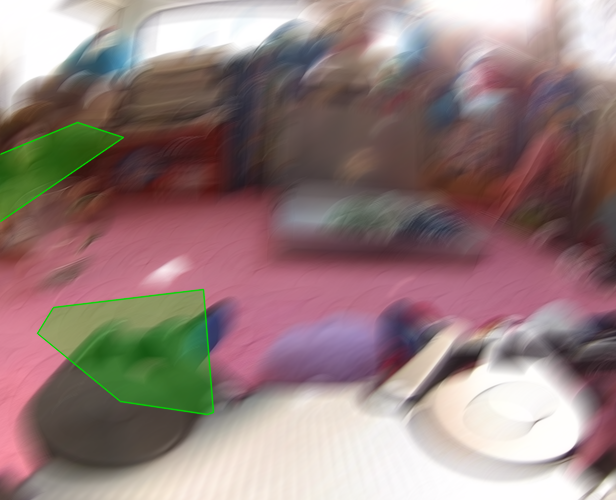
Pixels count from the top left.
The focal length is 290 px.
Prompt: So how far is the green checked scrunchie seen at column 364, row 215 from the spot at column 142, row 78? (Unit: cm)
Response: 49.4

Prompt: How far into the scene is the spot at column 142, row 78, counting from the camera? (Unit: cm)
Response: 43.1

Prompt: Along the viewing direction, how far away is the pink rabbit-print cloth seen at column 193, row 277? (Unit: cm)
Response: 28.2

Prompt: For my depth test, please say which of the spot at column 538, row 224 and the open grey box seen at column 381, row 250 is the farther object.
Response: spot at column 538, row 224

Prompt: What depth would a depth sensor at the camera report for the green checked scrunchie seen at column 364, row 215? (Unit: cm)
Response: 37.0

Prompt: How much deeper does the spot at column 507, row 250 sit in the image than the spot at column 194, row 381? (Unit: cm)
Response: 35.7

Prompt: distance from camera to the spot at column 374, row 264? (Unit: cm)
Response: 34.1

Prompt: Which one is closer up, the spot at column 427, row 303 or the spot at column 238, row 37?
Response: spot at column 427, row 303

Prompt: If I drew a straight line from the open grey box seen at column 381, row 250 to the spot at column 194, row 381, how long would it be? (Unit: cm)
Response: 30.8

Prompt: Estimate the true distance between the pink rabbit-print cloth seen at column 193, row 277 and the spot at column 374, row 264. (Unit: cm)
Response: 20.8

